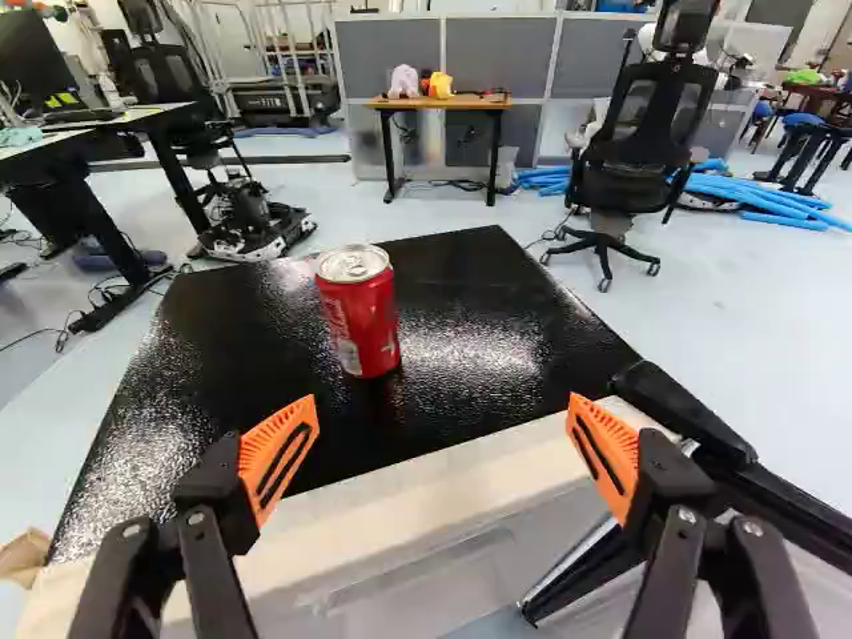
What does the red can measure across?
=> 5.0 cm
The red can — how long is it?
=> 10.9 cm
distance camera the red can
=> 22.5 cm
